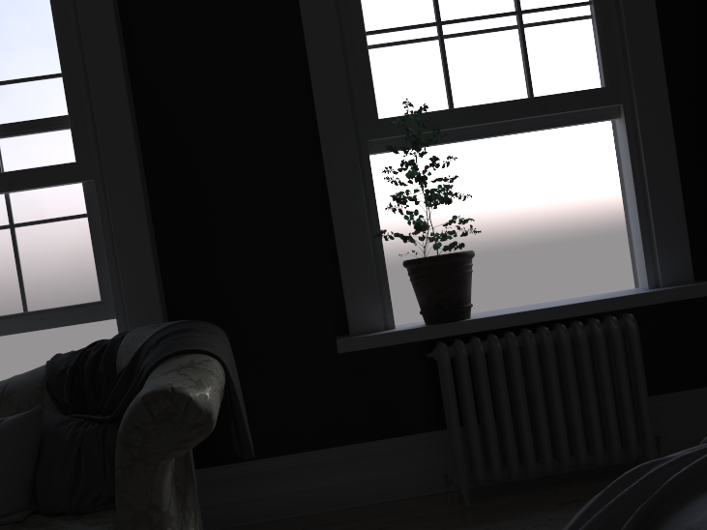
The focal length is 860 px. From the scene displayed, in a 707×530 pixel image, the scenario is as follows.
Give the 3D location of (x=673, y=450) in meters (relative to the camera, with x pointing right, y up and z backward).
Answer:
(1.73, -1.00, -4.56)

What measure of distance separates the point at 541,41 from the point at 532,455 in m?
2.15

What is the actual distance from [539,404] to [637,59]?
1880 mm

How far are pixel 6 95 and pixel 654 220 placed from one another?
341 cm

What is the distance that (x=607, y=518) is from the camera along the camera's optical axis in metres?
1.98

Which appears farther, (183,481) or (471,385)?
(471,385)

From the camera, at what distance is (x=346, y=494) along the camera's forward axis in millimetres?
4502

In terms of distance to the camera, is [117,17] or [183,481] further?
[117,17]

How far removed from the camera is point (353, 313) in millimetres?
4427

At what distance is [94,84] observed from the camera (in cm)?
441

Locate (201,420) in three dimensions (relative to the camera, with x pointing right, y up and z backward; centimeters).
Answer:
(-51, -52, -287)

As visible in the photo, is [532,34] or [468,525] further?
[532,34]

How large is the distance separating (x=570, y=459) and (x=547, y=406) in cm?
31

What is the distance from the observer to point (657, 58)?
450 cm

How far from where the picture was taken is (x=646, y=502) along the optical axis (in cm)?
186

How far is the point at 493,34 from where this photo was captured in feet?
14.9

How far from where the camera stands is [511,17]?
179 inches

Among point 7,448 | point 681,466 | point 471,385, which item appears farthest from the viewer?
point 471,385

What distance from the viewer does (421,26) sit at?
14.8ft

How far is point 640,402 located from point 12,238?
130 inches

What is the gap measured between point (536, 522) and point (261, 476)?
4.92 ft

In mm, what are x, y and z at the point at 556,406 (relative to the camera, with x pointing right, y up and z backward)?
(1008, -703, -4207)

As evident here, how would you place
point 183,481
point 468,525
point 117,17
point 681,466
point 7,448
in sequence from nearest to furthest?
point 681,466
point 183,481
point 7,448
point 468,525
point 117,17
